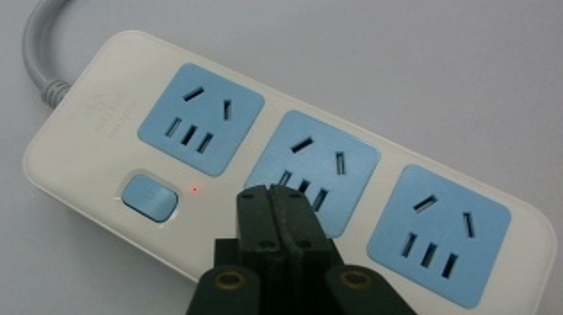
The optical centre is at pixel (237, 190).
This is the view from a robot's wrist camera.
In mm, what is the displacement from the camera's optical center to the blue switch? Use the axes x right, y down, z forward.
(-28, 2, 126)
so where's the power strip relative to the camera? x, y, z please, in mm, axes x right, y down, z forward.
(16, -6, 125)
